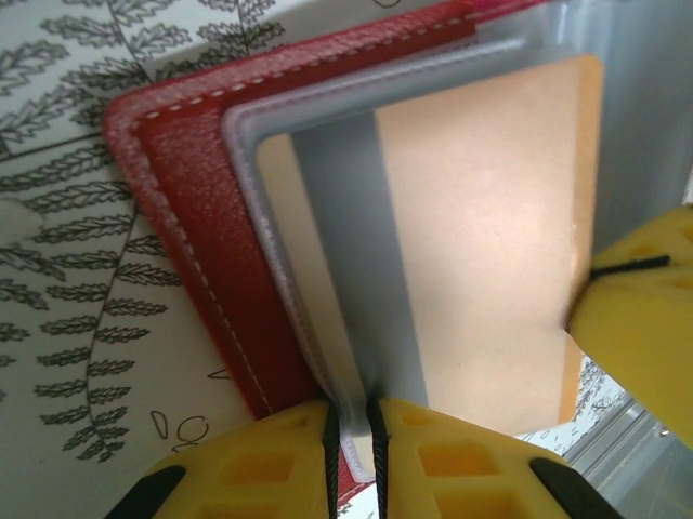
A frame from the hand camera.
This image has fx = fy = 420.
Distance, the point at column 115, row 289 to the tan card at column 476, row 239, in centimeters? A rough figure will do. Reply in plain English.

Going straight from the point at column 115, row 289 to the tan card at column 476, row 239 covers 6 centimeters.

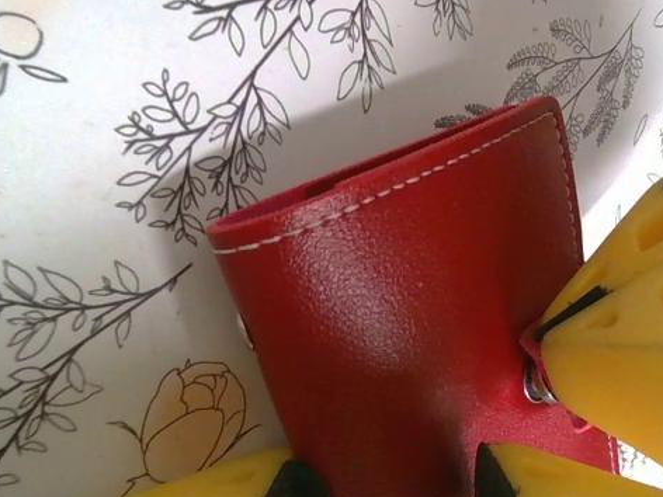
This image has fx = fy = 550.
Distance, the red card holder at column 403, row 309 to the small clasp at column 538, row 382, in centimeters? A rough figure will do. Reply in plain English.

Going straight from the red card holder at column 403, row 309 to the small clasp at column 538, row 382 covers 4 centimeters.

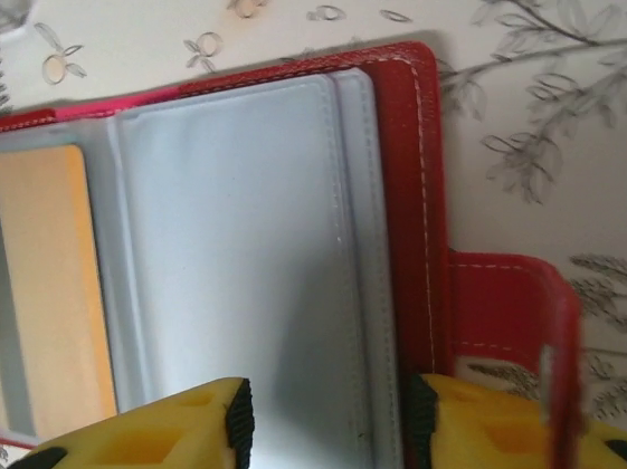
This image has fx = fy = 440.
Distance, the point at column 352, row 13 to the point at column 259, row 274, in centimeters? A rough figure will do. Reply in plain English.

Going straight from the point at column 352, row 13 to the point at column 259, row 274 covers 6 centimeters.

